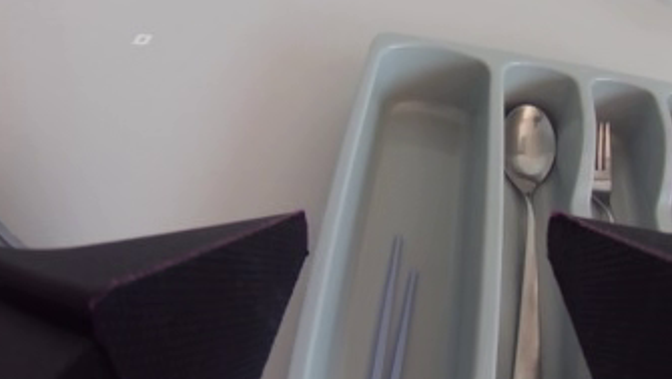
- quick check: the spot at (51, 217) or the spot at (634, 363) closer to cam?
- the spot at (634, 363)
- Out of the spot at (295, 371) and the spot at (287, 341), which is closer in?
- the spot at (295, 371)
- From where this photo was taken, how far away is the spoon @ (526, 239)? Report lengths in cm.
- 27.5 cm
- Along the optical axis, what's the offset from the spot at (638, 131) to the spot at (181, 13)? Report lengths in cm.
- 14.7 cm
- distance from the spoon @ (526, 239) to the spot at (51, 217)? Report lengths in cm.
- 34.1 cm
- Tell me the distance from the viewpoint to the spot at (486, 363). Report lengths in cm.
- 19.4 cm
